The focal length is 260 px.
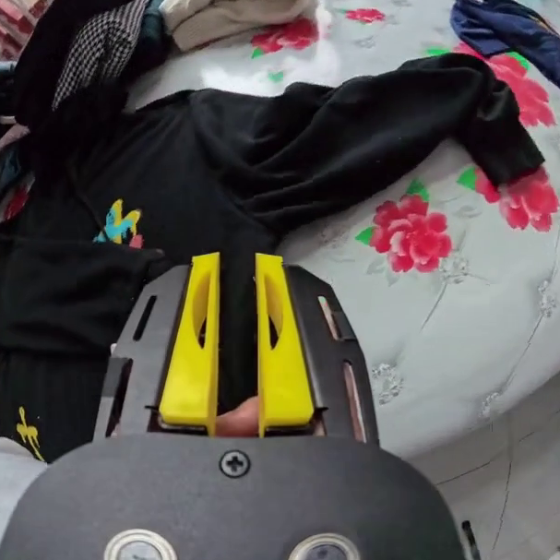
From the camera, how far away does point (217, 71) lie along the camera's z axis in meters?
0.360

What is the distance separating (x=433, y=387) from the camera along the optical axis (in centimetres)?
20.5

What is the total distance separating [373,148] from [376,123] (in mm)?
47

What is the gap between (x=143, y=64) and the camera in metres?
0.377

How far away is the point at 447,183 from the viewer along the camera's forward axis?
247 mm

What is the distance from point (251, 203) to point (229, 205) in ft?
0.085

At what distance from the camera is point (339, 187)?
24.1 cm

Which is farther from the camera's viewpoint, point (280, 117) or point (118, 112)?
point (118, 112)

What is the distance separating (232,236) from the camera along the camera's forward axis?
0.815ft

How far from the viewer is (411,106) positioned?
0.239 metres

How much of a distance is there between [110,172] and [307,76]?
0.345 m

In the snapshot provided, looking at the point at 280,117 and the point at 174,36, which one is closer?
the point at 280,117

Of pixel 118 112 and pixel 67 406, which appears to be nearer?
pixel 67 406

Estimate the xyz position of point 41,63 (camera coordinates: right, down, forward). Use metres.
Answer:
(-0.443, -0.432, 0.244)

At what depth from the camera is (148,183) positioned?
0.306 metres

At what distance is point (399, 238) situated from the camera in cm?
24.6

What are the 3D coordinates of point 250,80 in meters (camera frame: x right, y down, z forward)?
(-0.033, -0.314, 0.336)

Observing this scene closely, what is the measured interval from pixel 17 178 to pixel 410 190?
2.818 ft

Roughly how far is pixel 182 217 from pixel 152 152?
14.1cm

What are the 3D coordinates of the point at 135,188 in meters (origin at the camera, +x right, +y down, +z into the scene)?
(-0.199, -0.128, 0.308)

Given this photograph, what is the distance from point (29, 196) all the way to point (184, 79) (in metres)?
0.431
